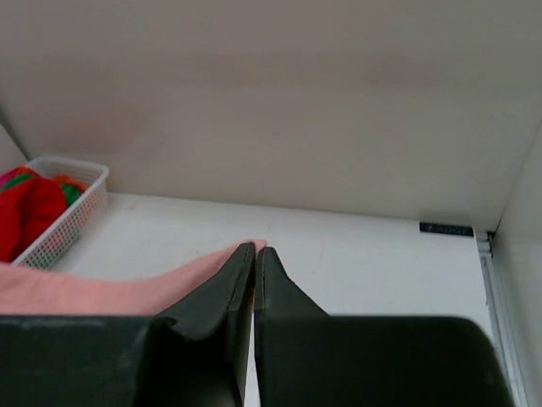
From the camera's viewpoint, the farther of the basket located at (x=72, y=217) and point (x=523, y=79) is the basket located at (x=72, y=217).
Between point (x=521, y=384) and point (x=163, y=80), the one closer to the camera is point (x=521, y=384).
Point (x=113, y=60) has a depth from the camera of 72.7 cm.
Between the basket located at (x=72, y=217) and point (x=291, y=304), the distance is 89.2 cm.
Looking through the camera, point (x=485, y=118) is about 65.6 cm away.
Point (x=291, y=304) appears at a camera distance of 8.6 cm.
